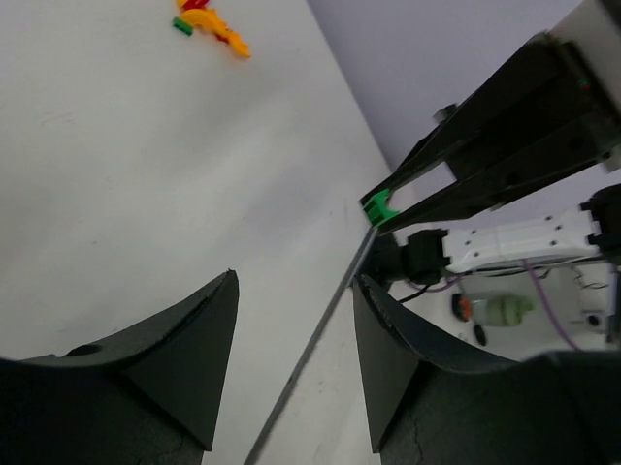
Relative to the camera, point (228, 197) sits at a depth of 18.4 inches.
The depth of point (271, 421) is 17.8 inches.
Looking through the camera, point (405, 61) is about 28.9 inches away.
As far as I can tell, point (330, 243) is 24.3 inches from the camera.
The estimated depth of point (129, 102) from the camera is 15.3 inches.
distance from point (197, 143) to point (129, 102) is roughly 3.3 inches
Straight-line distance, point (425, 303) to point (271, 421): 20.6 inches.
